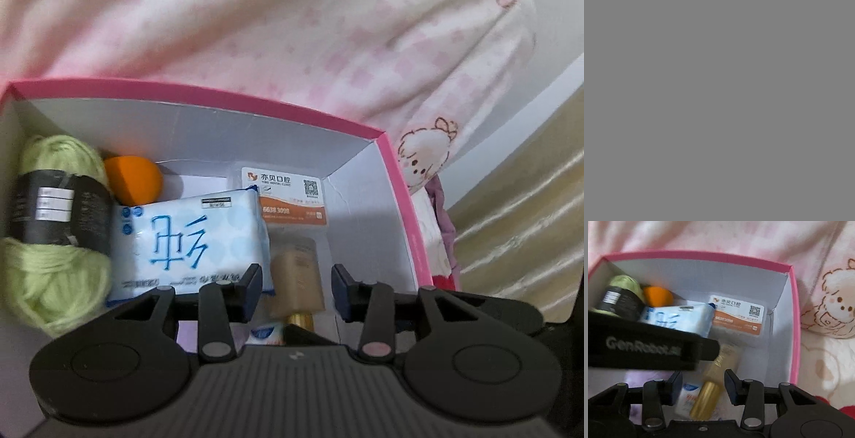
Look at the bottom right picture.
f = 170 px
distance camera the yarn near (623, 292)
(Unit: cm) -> 20.8 centimeters
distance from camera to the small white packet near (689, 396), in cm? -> 19.3 centimeters
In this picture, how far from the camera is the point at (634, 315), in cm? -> 22.3 centimeters
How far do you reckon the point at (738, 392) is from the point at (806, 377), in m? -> 0.171 meters
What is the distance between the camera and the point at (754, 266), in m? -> 0.185 meters
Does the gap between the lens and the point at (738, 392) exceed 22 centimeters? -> no
